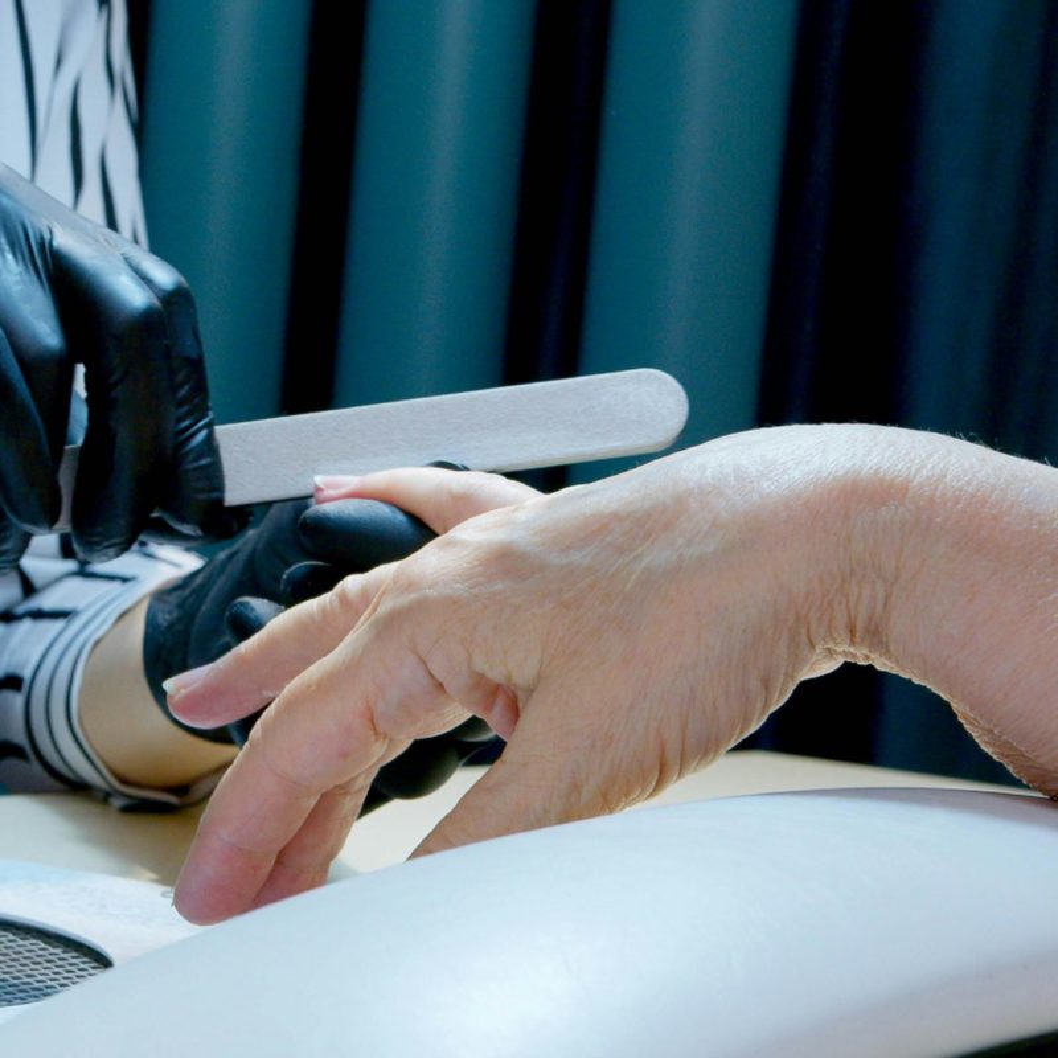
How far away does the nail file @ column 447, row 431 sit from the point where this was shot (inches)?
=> 21.4 in
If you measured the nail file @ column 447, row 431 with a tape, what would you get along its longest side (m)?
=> 0.160 m
